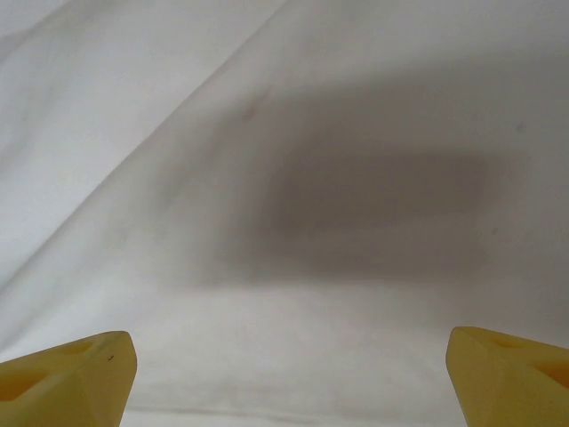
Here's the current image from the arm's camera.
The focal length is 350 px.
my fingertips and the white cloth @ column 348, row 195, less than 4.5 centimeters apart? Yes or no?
No.
